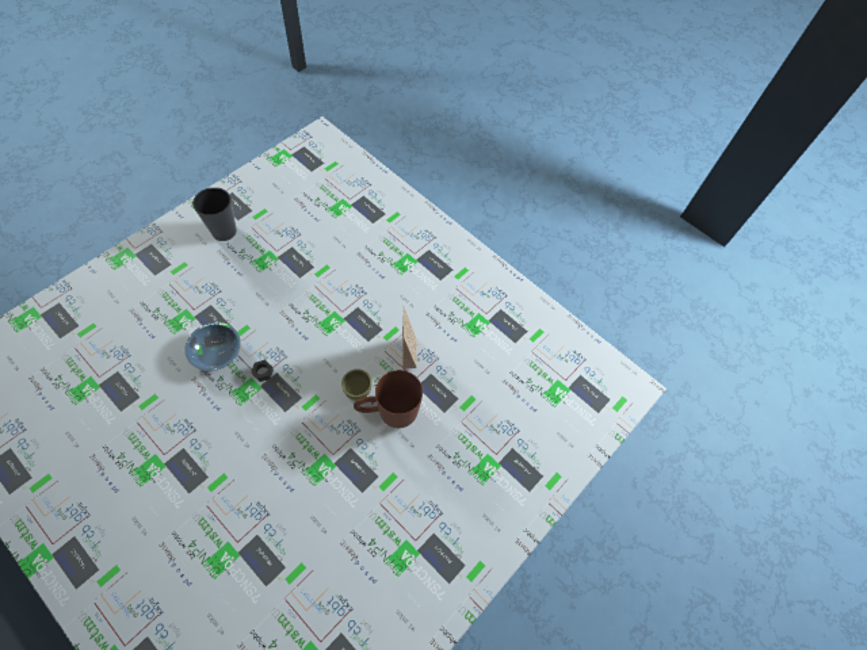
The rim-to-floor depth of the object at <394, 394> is 7.9 centimeters.
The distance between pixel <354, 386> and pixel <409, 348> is 12.5 centimeters.
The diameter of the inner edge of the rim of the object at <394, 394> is 7.6 centimeters.
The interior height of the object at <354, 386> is 2.0 centimeters.
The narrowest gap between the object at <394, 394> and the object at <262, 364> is 16.9 centimeters.
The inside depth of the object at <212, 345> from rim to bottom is 1.8 centimeters.
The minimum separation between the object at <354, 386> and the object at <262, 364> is 12.8 centimeters.
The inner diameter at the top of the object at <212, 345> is 8.7 centimeters.
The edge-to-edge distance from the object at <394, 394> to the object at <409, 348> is 4.1 centimeters.
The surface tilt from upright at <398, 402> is 90 degrees.
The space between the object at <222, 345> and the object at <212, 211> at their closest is 19.6 centimeters.
